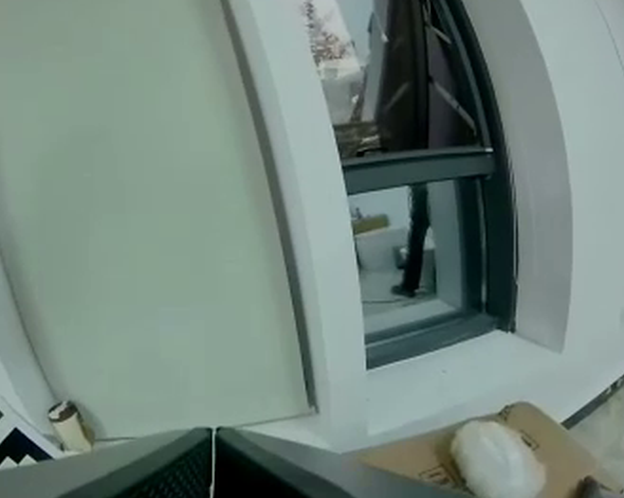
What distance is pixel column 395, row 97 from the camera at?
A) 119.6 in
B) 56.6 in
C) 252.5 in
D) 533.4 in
B)
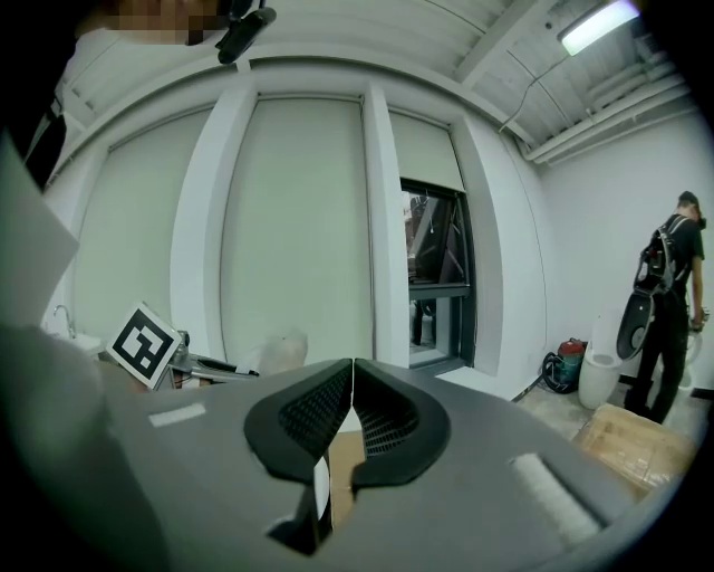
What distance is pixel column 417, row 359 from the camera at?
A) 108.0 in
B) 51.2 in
B)
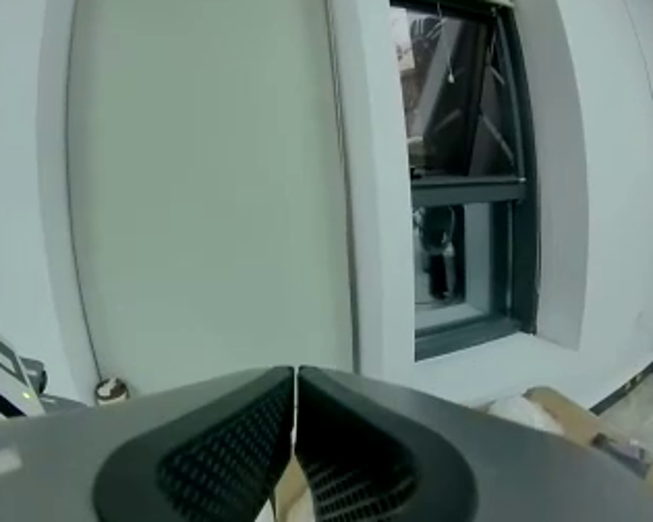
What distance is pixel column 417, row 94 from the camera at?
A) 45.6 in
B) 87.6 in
A)
